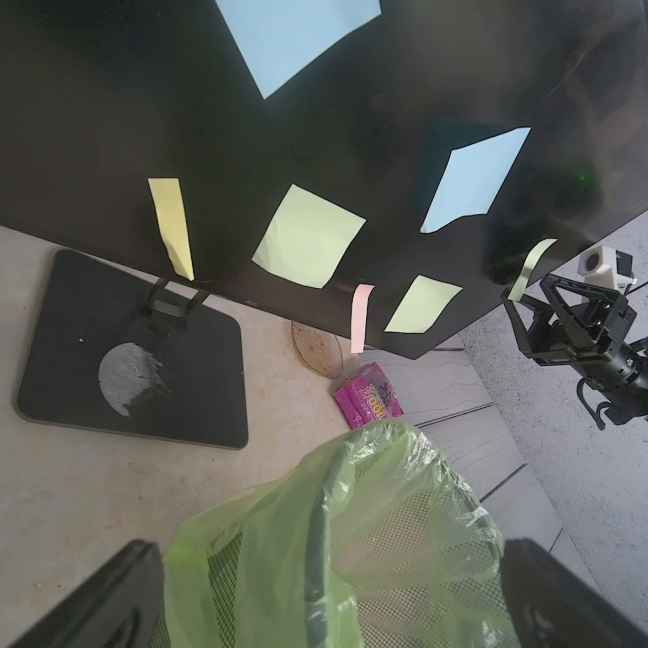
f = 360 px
Needed: the hand-frame displacement taking the fingertips to the pale yellow-green paper sticky note at x=312, y=230.
Roughly 0.002 m to the left, 0.024 m up and 0.251 m forward.

side-to-side offset of the pink strip at x=359, y=306 from fingertips
Something like 0.049 m to the right.

if the hand moves 0.2 m straight ahead, does it still fall short of the pink strip at x=359, y=306
Return a boolean.
true

